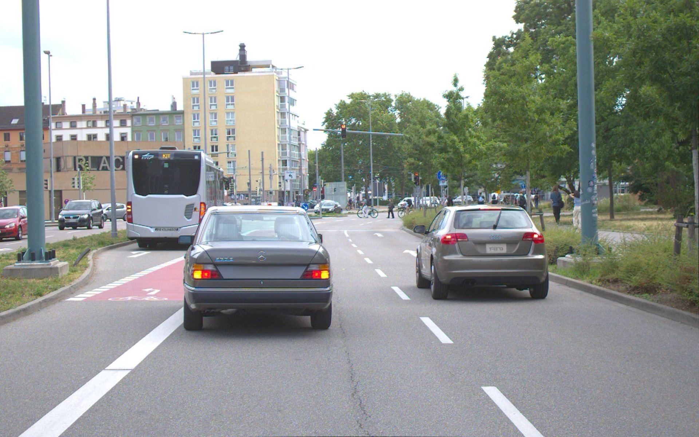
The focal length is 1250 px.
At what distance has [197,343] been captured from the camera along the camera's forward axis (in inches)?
514

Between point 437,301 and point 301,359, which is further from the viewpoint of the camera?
point 437,301

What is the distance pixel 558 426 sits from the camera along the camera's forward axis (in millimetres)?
8271

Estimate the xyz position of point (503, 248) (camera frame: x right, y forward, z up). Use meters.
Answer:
(2.25, 17.88, -0.49)

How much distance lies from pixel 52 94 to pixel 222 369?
1358cm

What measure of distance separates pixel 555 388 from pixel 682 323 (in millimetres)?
5678

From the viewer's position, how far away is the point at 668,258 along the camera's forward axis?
1814 cm

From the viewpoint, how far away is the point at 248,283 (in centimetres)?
1311

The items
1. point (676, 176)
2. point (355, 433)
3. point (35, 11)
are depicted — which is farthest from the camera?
point (676, 176)

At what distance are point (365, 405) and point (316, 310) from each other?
4.10 meters

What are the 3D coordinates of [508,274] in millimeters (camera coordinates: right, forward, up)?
(2307, 17800, -850)

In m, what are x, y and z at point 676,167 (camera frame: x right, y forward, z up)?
(13.96, 52.79, 1.96)

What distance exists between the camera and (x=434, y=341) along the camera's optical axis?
1326cm

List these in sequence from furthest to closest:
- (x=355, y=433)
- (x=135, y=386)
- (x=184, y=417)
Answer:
(x=135, y=386)
(x=184, y=417)
(x=355, y=433)

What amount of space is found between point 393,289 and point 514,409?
12226 mm

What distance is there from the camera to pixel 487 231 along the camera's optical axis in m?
18.1

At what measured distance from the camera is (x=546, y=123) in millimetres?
30928

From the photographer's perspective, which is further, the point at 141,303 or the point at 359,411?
the point at 141,303

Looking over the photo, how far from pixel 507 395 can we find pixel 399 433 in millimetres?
1729

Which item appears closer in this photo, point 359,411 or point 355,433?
point 355,433

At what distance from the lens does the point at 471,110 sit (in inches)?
1777

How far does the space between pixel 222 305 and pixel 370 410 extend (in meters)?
4.45

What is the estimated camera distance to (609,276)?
74.0 feet
